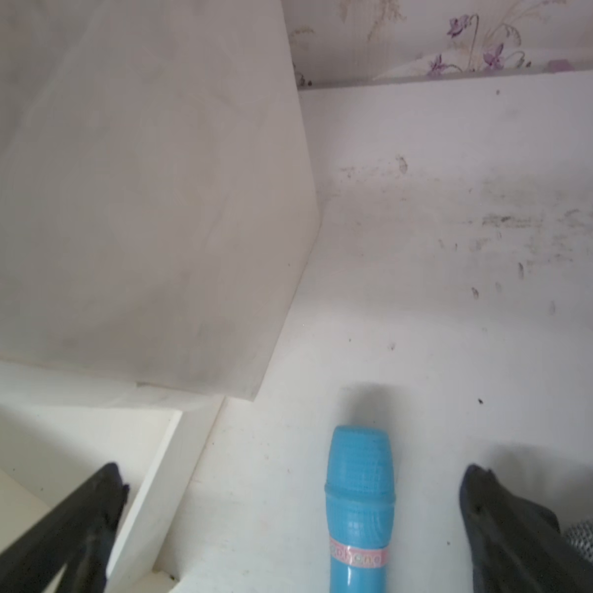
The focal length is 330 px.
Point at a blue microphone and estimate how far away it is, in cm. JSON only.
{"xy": [361, 495], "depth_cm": 20.0}
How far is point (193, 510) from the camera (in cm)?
25.4
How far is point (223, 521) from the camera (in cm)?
24.8
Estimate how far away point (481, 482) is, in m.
0.08
